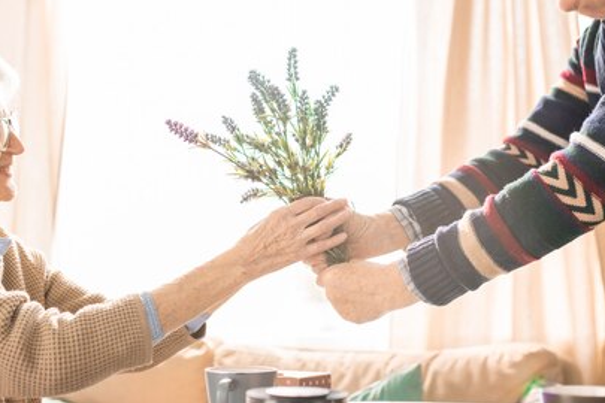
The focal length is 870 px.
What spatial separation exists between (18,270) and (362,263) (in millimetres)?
739

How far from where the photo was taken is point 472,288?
1433mm

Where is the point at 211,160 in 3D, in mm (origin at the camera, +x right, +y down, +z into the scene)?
(-389, -177, 3742)

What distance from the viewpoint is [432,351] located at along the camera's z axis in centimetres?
313

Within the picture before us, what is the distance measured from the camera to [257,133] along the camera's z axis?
159 centimetres

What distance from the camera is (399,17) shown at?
348cm

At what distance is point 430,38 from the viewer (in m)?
3.30

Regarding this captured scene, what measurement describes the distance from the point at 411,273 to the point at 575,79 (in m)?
0.68

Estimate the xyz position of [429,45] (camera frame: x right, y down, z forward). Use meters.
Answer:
(0.49, -0.60, 3.30)

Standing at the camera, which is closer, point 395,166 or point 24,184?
point 395,166

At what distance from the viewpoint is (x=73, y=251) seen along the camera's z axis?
394 cm

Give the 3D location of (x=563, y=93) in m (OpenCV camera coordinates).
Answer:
(0.57, -0.24, 1.87)

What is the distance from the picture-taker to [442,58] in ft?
10.7

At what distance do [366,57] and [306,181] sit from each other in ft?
6.40

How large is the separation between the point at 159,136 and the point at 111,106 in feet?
0.94

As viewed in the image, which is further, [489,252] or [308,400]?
[489,252]

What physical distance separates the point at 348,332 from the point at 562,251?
94 centimetres

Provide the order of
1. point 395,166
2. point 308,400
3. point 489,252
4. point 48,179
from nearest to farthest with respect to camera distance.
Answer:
point 308,400
point 489,252
point 395,166
point 48,179

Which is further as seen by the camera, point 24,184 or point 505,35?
point 24,184

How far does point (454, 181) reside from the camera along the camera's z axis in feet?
6.29

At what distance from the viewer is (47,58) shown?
410 centimetres

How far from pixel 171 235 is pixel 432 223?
2.06 metres

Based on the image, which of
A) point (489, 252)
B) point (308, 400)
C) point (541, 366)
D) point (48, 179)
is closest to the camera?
point (308, 400)
